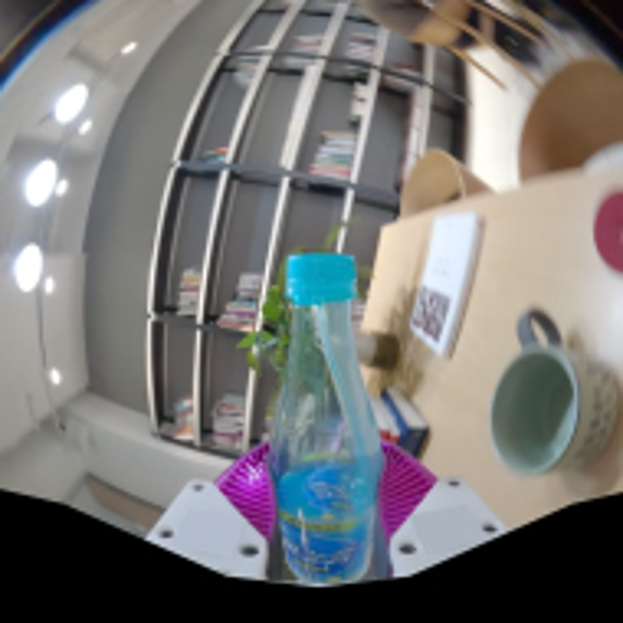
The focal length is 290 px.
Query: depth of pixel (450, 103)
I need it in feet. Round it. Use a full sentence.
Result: The estimated depth of pixel (450, 103) from the camera is 6 feet.
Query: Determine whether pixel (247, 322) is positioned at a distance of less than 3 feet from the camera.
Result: no
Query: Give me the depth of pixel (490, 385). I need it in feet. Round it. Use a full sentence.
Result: The z-distance from the camera to pixel (490, 385) is 1 foot.
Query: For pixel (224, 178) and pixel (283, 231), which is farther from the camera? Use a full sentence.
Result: For pixel (224, 178) versus pixel (283, 231), the deeper object is pixel (283, 231).
